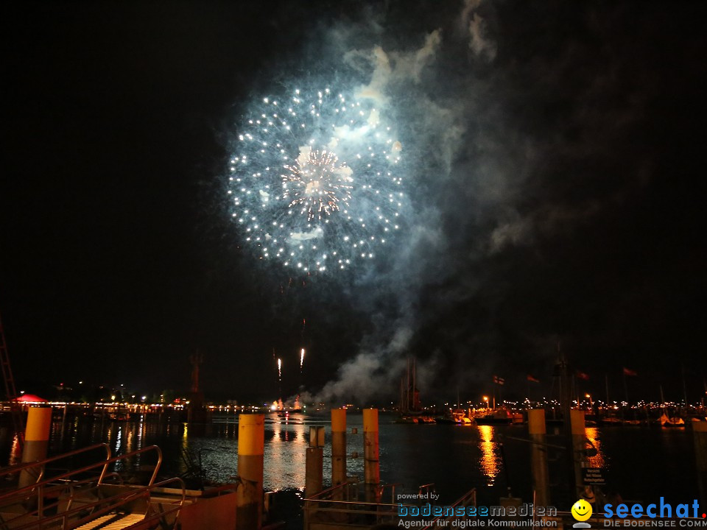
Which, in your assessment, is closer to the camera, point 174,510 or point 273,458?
point 174,510

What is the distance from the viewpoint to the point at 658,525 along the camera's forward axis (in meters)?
13.6

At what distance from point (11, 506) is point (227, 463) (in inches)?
1775

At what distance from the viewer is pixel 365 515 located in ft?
62.4

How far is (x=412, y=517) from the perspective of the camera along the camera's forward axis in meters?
16.1

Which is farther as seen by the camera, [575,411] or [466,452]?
[466,452]

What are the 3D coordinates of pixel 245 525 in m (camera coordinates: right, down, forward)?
(-3.14, 7.59, 15.06)

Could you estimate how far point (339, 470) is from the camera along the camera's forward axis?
2283 cm

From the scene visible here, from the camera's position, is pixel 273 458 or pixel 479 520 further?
pixel 273 458

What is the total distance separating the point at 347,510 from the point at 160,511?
532 cm

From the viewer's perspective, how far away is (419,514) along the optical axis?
16.9m

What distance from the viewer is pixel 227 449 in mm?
74547

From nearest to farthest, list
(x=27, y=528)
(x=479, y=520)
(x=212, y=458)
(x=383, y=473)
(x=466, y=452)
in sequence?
(x=27, y=528)
(x=479, y=520)
(x=383, y=473)
(x=212, y=458)
(x=466, y=452)

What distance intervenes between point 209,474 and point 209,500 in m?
36.5

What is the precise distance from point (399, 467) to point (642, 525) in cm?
4534

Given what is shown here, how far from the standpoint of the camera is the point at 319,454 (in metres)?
21.8

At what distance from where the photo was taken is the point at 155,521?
1106 cm

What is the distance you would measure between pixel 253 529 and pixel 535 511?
7974 mm

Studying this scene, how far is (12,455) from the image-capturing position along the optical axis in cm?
5313

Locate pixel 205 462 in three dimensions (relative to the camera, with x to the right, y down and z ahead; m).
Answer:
(-16.29, 21.85, 56.99)

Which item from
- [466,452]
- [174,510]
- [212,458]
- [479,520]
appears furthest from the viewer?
[466,452]

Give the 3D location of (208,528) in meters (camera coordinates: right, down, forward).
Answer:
(-3.64, 6.61, 12.92)

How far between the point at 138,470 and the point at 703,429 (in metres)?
21.6
